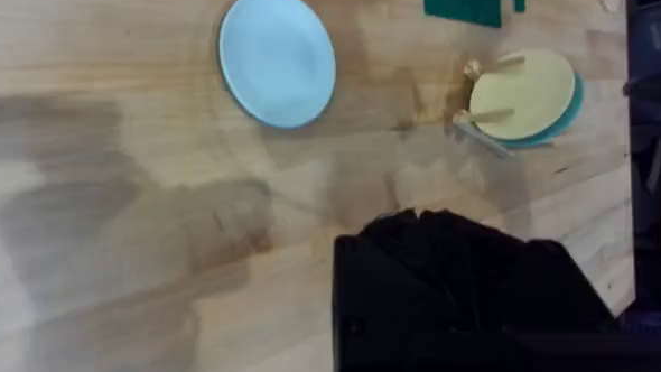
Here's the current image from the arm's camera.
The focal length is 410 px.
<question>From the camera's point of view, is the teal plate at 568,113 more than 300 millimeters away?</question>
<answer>Yes.</answer>
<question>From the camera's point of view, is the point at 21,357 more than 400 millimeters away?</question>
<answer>No.</answer>
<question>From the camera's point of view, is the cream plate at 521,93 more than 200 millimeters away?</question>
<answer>Yes.</answer>
